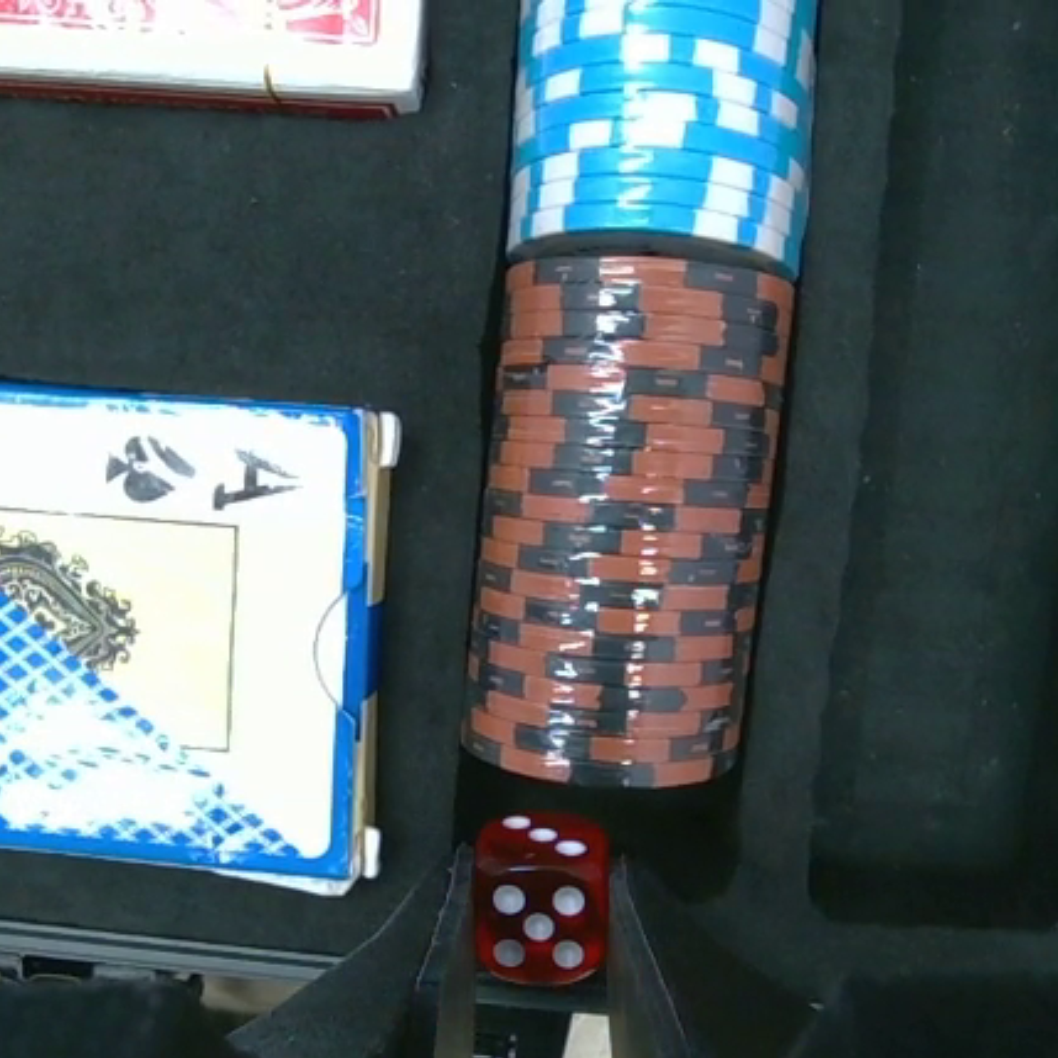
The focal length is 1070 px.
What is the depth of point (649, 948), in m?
0.100
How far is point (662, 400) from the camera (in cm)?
13.2
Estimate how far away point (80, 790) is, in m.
0.148
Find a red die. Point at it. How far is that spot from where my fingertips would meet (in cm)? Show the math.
Where the fingertips would meet: pixel (542, 869), depth ≈ 14.6 cm
Red die: pixel (536, 849), depth ≈ 13.7 cm
Forward = object depth - fingertip depth = 13.7 - 14.6 = -0.9 cm
Right of the fingertips ≈ -0.1 cm
Down from the fingertips ≈ -0.5 cm
Total distance = √(forward² + right² + down²) = √((-0.9)² + (-0.1)² + (-0.5)²) = 1.0 cm
